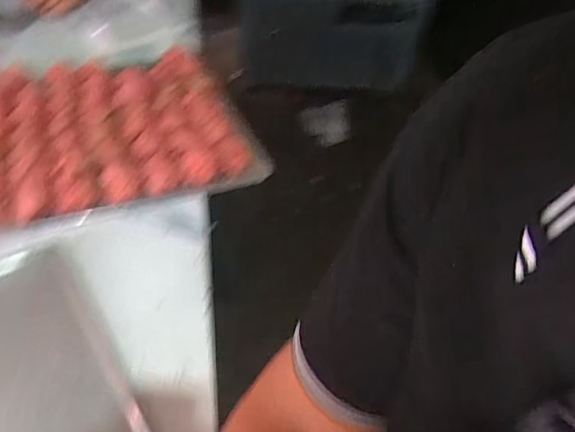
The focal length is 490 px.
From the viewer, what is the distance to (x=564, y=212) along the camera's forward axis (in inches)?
7.23

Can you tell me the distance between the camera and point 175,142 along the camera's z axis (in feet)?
1.960

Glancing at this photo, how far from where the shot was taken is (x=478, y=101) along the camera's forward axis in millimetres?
578

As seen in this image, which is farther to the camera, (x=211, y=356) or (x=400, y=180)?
(x=400, y=180)

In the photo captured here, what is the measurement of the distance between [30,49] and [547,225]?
0.885m

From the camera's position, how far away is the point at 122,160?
54.9 centimetres

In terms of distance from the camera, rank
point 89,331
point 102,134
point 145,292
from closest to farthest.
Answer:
point 89,331 → point 145,292 → point 102,134

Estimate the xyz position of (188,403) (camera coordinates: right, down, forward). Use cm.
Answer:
(-8.1, 15.1, 39.4)

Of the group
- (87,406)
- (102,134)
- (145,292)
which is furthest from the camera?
(102,134)

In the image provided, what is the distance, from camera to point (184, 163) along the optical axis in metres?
0.571

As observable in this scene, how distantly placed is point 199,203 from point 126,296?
14.7cm

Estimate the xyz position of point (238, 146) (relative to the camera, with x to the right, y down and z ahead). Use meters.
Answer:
(-0.062, -0.085, 0.600)

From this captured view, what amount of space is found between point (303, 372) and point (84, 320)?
0.775 feet

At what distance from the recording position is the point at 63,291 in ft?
1.473

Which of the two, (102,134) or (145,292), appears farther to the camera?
(102,134)

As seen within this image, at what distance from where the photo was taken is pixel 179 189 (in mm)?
563

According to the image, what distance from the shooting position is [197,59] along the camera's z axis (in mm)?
756

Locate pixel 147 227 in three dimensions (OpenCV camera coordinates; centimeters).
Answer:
(-15.6, 1.3, 52.9)

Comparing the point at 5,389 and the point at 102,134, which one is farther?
the point at 102,134

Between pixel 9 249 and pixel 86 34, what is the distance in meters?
0.452

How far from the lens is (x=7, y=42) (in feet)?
2.748

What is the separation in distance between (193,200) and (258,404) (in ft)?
0.968

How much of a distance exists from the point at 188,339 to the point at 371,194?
12.15 inches
